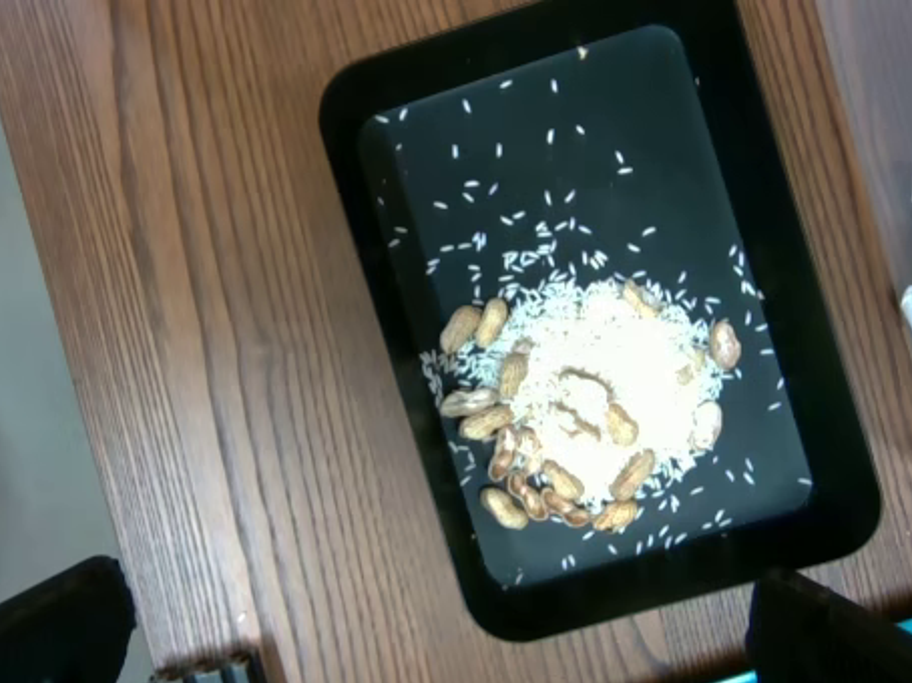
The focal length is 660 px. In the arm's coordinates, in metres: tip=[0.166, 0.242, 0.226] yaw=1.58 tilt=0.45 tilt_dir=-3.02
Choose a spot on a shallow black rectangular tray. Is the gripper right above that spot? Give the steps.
Shallow black rectangular tray: at (597, 591)
Spot straight below the gripper: (462, 426)
Offset right in the picture: about 0.067 m
Offset up in the picture: about -0.081 m
Picture right, in the arm's axes = (cos(yaw), sin(yaw)) = (cos(1.58), sin(1.58)) = (-0.009, 1.000)
Picture up, in the arm's axes = (-sin(yaw), cos(yaw)) = (-1.000, -0.009)
Move = offset right * picture right + offset up * picture up = 0.067 * (-0.009, 1.000) + (-0.081) * (-1.000, -0.009) = (0.080, 0.068) m
New position = tip + move = (0.166, 0.242) + (0.080, 0.068) = (0.246, 0.310) m
Length of the move = sqrt(0.080^2 + 0.068^2) = 0.105 m
Lined up (within 0.02 m)? 0.105 >= 0.02, so no
